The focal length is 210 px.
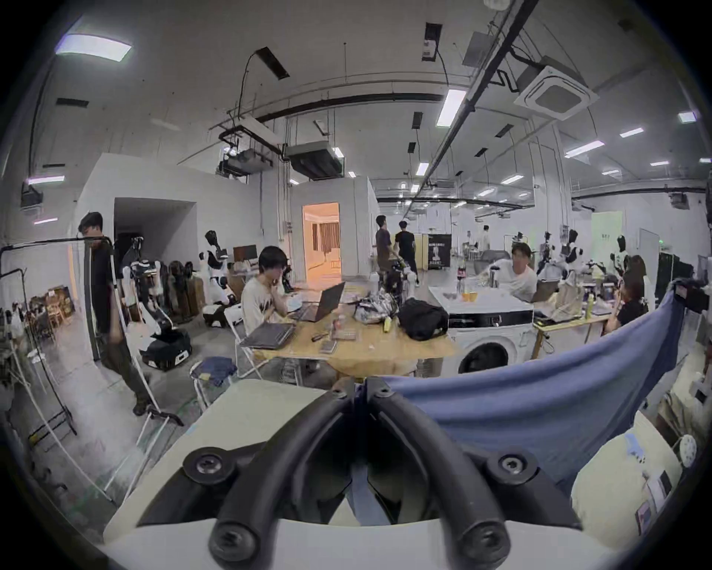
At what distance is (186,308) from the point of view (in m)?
3.301

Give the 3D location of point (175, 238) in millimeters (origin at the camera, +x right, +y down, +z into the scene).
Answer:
(-4076, -1063, 3534)

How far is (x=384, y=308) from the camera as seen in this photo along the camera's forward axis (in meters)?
1.238

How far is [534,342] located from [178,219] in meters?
5.931

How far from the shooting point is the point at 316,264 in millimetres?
6724

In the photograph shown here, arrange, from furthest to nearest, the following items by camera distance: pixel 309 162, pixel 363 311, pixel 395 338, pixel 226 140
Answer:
1. pixel 309 162
2. pixel 226 140
3. pixel 363 311
4. pixel 395 338

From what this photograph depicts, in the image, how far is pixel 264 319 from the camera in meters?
1.553

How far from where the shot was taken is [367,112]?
4.776 meters

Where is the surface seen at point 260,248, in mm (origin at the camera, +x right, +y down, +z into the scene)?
(-2677, -1033, 5489)

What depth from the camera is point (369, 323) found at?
3.957 ft

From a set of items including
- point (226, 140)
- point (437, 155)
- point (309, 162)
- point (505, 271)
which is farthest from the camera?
point (437, 155)

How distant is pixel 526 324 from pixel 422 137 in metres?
7.702

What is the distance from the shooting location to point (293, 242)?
5.988m

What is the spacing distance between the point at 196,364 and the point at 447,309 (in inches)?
67.32

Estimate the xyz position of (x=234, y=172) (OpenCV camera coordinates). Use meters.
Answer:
(-3.220, -3.006, 4.489)

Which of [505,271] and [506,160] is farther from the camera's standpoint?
[506,160]

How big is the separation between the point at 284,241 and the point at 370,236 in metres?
2.427

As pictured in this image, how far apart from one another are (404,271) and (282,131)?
16.879 feet

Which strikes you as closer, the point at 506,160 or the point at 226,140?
the point at 226,140

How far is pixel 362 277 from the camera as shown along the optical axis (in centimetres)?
603.9

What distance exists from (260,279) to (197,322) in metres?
2.838

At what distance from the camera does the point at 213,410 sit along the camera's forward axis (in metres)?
0.655
